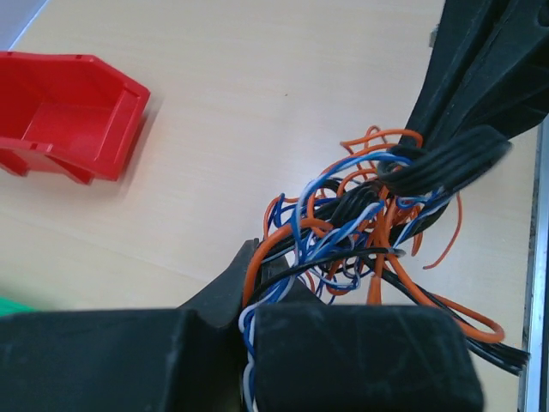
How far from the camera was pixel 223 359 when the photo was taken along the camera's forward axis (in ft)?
0.167

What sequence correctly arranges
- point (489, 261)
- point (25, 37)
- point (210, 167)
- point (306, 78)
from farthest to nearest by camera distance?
point (25, 37) → point (306, 78) → point (210, 167) → point (489, 261)

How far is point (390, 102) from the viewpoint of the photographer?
0.380m

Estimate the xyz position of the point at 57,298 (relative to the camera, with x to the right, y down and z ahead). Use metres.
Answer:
(-0.222, 0.088, 0.336)

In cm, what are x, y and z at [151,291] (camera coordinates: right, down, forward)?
(-12.3, 7.9, 32.9)

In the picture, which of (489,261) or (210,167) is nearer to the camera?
(489,261)

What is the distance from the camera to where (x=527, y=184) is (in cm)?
32.6

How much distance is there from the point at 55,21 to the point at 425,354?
0.665m

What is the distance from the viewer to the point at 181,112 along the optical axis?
410 mm

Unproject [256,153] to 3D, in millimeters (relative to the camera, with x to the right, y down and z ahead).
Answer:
(-22, -64, 375)

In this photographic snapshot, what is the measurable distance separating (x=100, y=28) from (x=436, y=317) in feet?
1.969

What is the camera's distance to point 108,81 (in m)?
0.374

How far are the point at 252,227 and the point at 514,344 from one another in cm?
25.0

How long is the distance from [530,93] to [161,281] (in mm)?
316

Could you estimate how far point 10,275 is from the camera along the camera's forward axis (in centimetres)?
35.2

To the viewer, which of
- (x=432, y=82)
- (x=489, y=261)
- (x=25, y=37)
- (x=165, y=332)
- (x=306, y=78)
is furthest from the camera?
(x=25, y=37)

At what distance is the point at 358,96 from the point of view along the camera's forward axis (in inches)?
15.29

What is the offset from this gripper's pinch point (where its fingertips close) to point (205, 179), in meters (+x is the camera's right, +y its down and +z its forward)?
(-0.073, -0.050, 0.220)

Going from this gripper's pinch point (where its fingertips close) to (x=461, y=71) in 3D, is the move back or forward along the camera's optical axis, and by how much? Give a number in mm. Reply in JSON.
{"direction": "back", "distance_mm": 22}

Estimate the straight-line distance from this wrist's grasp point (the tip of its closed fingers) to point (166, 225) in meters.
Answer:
0.232

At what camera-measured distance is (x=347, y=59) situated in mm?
412

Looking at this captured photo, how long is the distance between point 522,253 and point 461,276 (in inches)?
2.40

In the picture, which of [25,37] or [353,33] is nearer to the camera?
[353,33]

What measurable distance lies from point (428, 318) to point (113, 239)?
374 millimetres

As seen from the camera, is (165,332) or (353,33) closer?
(165,332)

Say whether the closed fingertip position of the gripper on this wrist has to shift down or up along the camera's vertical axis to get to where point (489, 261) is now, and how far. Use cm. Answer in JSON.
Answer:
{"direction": "down", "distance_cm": 3.0}

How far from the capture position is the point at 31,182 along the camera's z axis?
1.298 ft
